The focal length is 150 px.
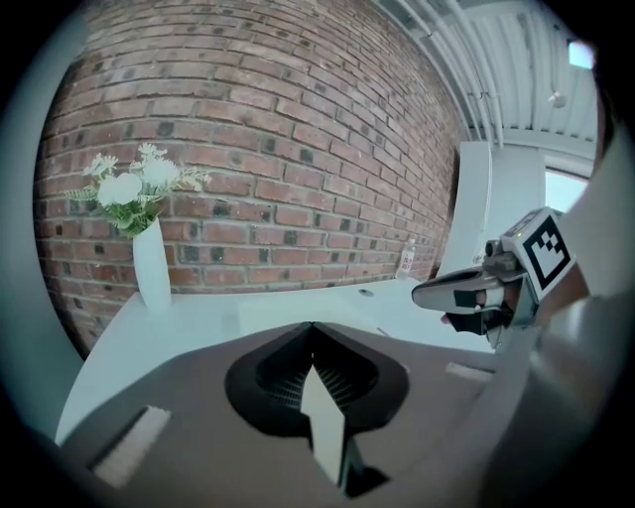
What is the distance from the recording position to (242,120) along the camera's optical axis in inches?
10.67

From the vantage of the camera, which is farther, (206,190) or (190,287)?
(190,287)

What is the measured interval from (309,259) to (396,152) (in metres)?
0.59

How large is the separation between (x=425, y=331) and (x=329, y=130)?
68.4 cm

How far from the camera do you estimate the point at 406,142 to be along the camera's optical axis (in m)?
0.55

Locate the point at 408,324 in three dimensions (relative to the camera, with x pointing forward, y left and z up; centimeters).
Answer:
(40.1, -29.5, -23.3)

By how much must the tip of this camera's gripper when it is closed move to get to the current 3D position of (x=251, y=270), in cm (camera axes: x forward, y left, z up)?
(28.7, 18.2, 0.0)

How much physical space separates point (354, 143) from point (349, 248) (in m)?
0.37

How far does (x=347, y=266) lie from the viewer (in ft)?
1.88

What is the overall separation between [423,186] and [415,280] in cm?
55.2

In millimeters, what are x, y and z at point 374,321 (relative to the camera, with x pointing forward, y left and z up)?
(399, -176, -208)

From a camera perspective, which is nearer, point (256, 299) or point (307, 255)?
point (256, 299)

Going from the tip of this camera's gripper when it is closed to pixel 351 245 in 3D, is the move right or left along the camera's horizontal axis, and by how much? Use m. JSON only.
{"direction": "right", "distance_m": 0.132}

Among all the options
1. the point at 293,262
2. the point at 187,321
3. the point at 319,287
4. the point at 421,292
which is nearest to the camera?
the point at 421,292

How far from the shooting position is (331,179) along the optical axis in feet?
1.42

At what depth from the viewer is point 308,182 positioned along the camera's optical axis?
401 millimetres

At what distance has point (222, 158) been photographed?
0.927 feet

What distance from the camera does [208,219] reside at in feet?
1.02

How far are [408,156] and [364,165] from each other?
324mm

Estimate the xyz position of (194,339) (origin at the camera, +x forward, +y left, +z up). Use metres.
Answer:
(0.224, 0.236, -0.176)

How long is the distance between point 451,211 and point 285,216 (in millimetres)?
1533

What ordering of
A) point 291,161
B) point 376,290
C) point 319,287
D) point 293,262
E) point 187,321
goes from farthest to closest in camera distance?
point 376,290, point 319,287, point 293,262, point 291,161, point 187,321

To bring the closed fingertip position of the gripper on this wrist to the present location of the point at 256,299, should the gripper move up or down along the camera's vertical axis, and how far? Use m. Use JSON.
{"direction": "down", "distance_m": 0.081}

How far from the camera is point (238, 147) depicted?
0.955 ft

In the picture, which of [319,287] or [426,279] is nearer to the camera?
[319,287]

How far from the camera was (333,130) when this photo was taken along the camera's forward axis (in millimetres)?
384

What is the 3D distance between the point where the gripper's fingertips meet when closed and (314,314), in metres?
0.31
